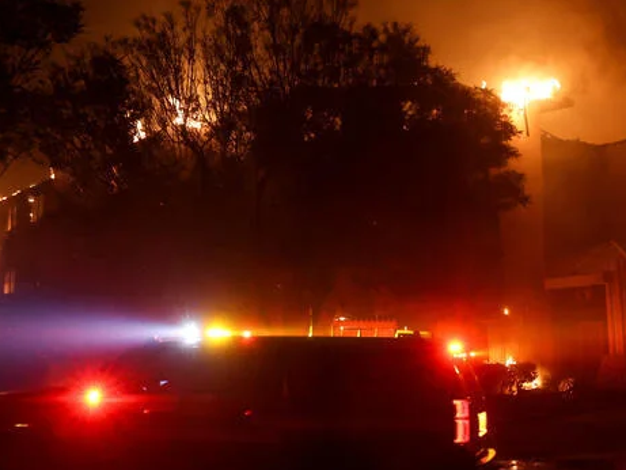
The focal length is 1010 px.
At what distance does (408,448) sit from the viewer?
31.9 ft

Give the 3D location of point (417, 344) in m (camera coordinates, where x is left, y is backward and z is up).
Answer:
(-1.05, -10.07, -1.09)

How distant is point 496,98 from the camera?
23080 mm

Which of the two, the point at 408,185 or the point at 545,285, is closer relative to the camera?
the point at 408,185

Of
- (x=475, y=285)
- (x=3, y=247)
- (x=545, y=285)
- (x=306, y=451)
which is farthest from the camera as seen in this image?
(x=3, y=247)

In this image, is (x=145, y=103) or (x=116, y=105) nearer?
(x=116, y=105)

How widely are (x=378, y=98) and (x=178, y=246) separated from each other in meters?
5.17

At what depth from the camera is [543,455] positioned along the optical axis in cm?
1610

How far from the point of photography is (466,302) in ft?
83.9

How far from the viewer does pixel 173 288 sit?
22.5 meters

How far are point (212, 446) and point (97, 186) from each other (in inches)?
512

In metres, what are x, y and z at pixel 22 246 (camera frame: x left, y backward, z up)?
(12.82, -45.67, -0.49)

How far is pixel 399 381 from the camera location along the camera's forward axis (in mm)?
9905

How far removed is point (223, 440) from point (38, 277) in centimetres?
3636

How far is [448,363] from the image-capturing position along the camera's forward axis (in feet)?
32.9

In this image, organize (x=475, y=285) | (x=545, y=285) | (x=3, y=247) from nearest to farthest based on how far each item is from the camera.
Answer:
(x=475, y=285), (x=545, y=285), (x=3, y=247)

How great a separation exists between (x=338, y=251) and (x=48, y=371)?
15910mm

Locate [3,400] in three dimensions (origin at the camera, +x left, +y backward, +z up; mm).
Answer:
(3443, -11580, -1836)

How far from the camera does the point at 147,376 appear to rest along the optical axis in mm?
10563

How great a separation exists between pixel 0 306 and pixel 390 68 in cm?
3115

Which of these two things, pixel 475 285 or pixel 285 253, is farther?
pixel 475 285

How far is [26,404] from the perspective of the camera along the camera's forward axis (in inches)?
446

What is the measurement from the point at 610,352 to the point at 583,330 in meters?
2.16
